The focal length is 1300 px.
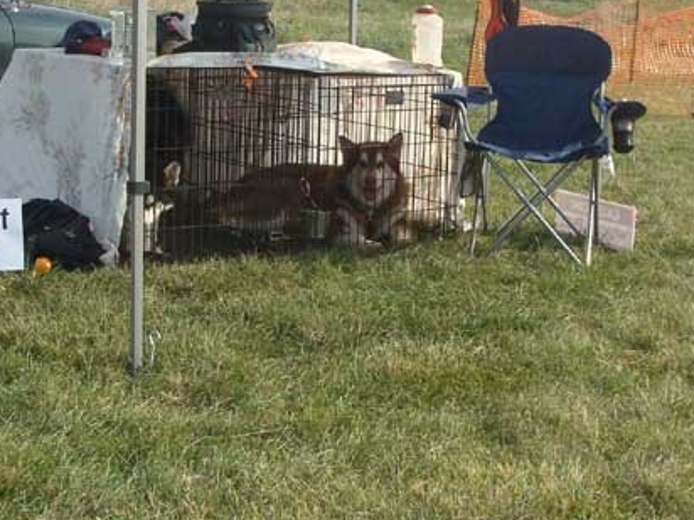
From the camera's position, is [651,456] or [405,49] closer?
[651,456]

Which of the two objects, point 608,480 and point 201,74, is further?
point 201,74

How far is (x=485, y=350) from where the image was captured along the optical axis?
4.72 meters

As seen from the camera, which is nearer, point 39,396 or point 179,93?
point 39,396

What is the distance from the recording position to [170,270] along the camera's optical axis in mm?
5585

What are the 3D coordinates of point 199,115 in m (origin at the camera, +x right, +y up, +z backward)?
(-0.68, 0.67, -5.94)

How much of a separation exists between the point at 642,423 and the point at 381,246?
92.3 inches

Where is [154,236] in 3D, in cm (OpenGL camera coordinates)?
(-86, 11, -578)

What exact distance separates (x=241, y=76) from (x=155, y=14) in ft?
3.78

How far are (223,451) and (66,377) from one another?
783 mm

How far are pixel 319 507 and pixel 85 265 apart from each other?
7.94ft

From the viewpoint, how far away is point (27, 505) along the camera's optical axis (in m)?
3.30

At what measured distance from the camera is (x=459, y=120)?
6.28 meters

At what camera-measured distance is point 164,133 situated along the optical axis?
19.4 feet

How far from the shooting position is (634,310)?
533 cm

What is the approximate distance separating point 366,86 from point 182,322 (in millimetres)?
1796

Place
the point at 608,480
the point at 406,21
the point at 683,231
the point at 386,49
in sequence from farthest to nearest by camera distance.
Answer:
the point at 406,21
the point at 386,49
the point at 683,231
the point at 608,480

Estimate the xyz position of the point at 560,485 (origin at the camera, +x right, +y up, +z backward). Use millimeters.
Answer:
(575, -608, -3540)

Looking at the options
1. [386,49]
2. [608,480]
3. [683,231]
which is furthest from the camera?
[386,49]

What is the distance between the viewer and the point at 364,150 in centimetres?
604

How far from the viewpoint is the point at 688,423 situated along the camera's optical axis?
13.4ft

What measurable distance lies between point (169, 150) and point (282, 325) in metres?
1.39

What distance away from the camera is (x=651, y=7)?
23.2 meters
